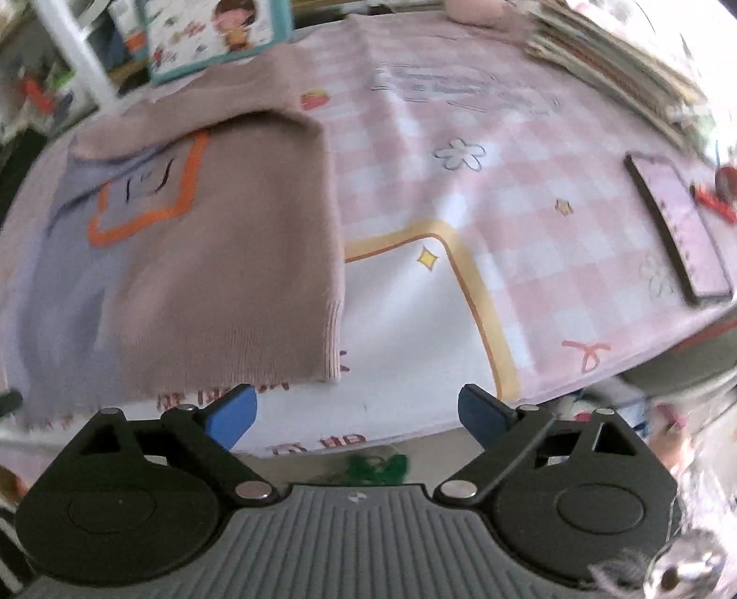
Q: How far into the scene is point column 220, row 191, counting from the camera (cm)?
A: 25.8 cm
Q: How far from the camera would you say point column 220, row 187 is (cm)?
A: 26.1 cm
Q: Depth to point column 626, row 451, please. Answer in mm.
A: 64 mm
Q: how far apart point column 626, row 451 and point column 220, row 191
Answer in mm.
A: 297 mm
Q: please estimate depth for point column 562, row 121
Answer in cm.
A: 28.1 cm
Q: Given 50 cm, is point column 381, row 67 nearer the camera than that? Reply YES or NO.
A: YES
